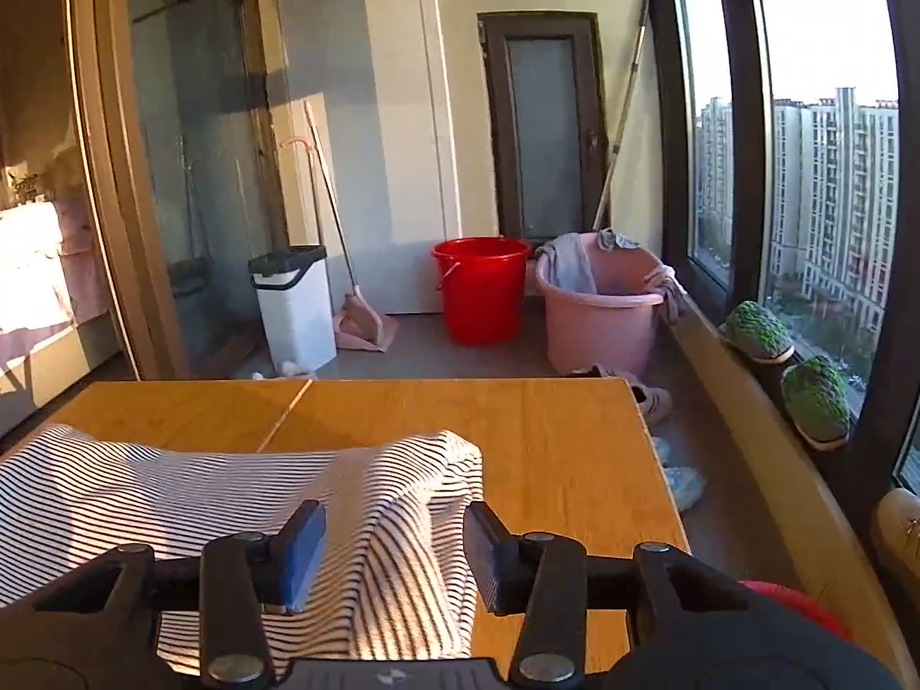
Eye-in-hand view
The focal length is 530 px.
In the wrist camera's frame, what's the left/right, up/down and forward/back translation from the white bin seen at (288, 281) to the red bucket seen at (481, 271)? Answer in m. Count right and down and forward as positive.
[0.585, -0.047, 0.089]
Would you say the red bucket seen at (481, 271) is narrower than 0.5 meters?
Yep.
